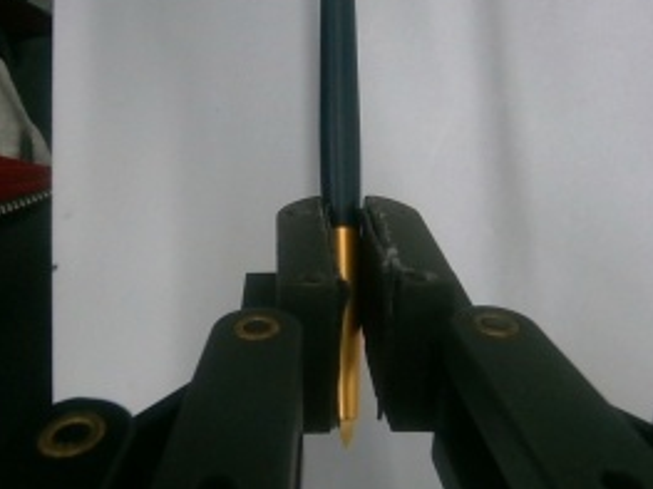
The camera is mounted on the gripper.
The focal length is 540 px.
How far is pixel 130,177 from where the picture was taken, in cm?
Depth: 18.9 cm.
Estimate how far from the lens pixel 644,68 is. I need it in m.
Roughly 0.159 m from the viewpoint.
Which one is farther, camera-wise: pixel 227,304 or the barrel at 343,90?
Pixel 227,304 is farther.
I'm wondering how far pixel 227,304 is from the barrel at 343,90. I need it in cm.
Around 8.1 cm.
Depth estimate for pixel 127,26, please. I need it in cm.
The depth is 20.8 cm.
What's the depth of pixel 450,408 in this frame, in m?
That's 0.077 m.
